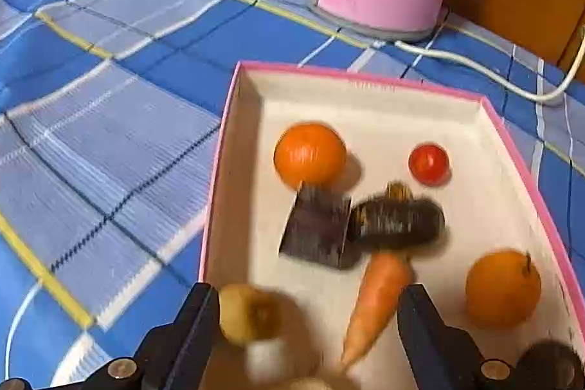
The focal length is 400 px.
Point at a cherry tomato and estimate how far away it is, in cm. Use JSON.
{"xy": [429, 160], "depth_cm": 22.7}
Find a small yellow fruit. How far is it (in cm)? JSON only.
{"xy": [251, 315], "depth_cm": 14.7}
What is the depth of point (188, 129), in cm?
24.7
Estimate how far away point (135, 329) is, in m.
0.155
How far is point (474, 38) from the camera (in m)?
0.415
